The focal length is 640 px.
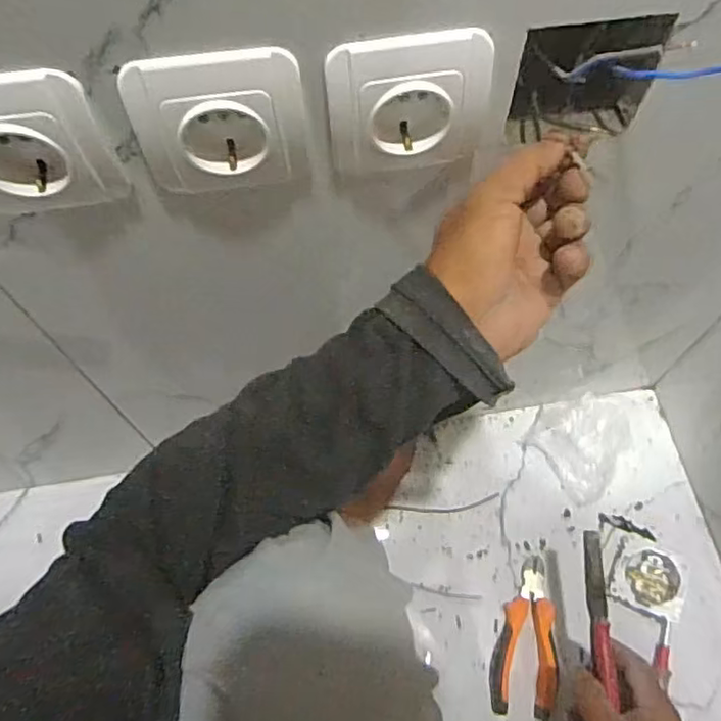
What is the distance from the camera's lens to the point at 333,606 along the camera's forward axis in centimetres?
25.7

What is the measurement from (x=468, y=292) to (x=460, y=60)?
0.11m

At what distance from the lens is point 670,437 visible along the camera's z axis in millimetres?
736

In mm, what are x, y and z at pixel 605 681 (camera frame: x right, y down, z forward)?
(197, 258, 494)

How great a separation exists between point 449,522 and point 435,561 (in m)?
0.05

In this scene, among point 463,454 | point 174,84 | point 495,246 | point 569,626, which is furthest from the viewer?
point 463,454

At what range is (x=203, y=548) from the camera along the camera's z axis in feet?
1.03

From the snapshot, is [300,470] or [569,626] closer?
[300,470]

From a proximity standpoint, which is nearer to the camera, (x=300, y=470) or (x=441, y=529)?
(x=300, y=470)

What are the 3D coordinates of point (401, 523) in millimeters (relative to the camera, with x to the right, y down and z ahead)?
(47, 182, 703)

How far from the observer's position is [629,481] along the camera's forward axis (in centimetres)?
71.9

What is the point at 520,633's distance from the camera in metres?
0.63

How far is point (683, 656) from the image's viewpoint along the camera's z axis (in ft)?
2.11

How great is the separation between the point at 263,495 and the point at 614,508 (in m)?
0.52

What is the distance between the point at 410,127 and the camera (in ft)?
1.12

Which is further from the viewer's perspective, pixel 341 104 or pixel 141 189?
pixel 141 189

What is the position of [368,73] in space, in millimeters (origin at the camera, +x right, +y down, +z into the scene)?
(4, -131, 294)

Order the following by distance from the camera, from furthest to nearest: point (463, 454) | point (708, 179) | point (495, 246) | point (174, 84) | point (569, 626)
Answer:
point (463, 454), point (569, 626), point (708, 179), point (495, 246), point (174, 84)

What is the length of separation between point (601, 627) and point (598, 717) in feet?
0.24

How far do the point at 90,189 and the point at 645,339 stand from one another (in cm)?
53.6

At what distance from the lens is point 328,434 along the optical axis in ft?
1.11

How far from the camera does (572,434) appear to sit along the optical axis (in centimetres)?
70.8

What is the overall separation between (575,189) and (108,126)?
236mm
